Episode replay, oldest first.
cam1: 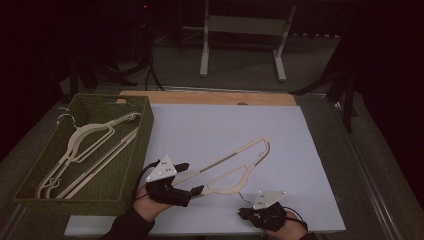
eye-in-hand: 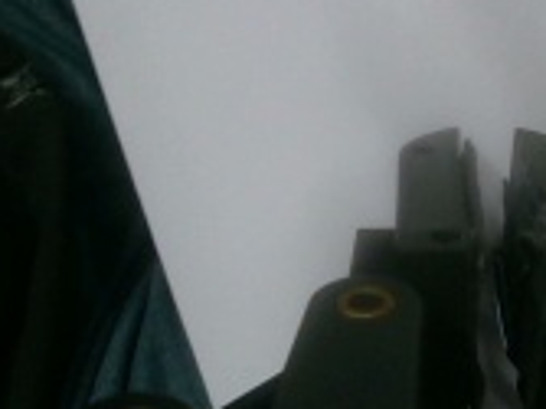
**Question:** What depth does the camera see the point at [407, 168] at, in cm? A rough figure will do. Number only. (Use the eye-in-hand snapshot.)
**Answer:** 9

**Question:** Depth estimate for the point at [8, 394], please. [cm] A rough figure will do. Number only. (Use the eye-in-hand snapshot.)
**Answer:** 18

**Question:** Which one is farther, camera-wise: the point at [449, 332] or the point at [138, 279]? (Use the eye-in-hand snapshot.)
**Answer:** point at [138, 279]

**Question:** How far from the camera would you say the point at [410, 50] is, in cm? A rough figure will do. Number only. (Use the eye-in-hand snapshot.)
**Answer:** 13

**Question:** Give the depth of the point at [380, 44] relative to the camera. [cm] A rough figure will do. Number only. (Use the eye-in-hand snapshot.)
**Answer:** 13

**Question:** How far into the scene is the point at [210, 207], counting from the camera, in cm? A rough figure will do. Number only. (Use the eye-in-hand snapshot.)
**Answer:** 12

